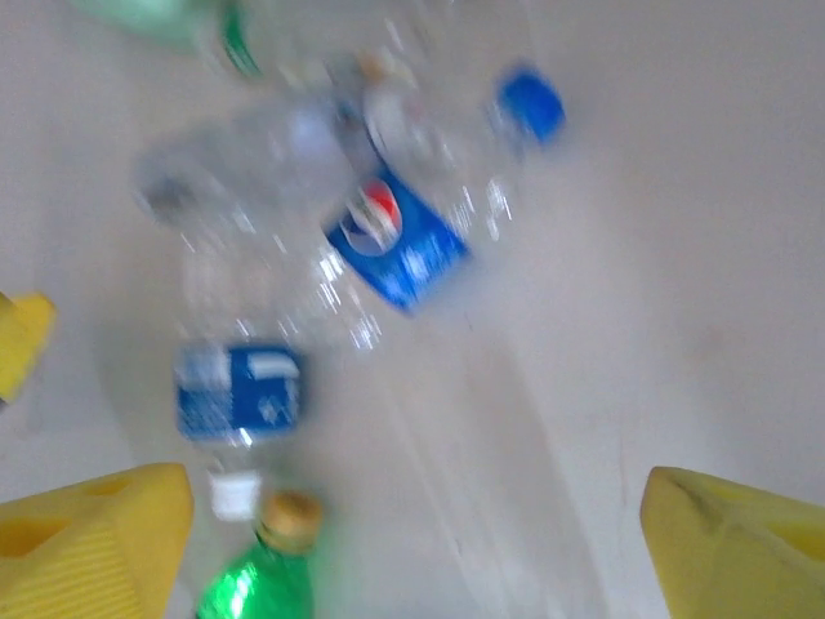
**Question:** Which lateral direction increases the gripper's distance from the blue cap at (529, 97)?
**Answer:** left

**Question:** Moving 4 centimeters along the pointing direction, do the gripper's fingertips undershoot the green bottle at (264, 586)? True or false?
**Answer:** true

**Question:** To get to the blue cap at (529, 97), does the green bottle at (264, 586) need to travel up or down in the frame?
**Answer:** up

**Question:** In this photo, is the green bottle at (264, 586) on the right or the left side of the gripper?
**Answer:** left

